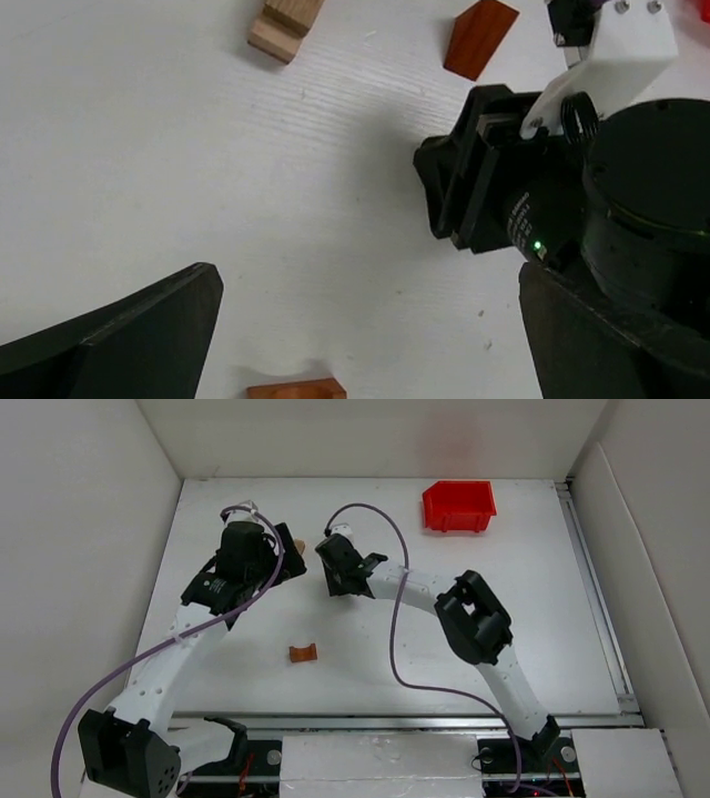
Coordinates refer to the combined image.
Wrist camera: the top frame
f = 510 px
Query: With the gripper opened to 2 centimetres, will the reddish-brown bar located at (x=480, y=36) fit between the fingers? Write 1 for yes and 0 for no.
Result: 0
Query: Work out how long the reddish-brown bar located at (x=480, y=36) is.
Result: 5.8 centimetres
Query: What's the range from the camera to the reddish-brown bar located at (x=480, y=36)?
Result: 36.1 centimetres
